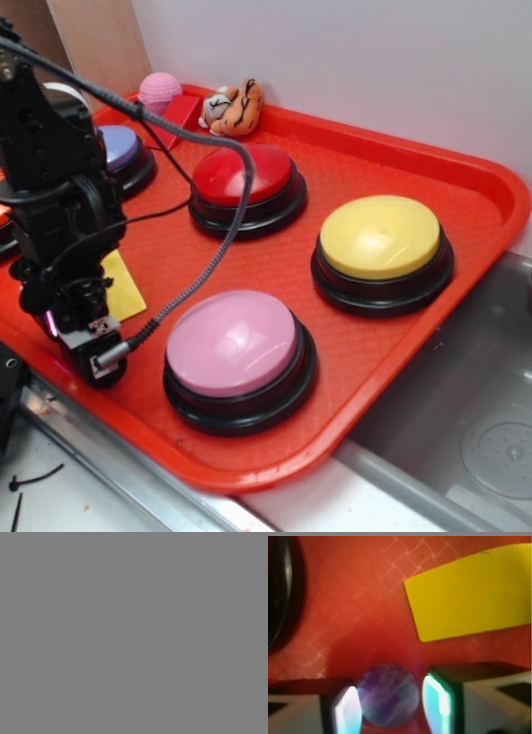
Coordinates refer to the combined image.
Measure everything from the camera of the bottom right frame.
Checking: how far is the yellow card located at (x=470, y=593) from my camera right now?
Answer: Around 0.062 metres.
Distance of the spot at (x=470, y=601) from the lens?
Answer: It's roughly 0.063 metres from the lens.
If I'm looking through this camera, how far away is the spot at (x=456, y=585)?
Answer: Approximately 0.063 metres.
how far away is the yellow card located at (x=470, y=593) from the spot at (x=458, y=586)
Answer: Estimated: 0.007 metres.
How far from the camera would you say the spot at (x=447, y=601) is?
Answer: Looks like 0.065 metres.
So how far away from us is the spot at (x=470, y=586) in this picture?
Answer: About 0.062 metres.
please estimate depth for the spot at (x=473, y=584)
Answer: Depth: 0.062 metres.
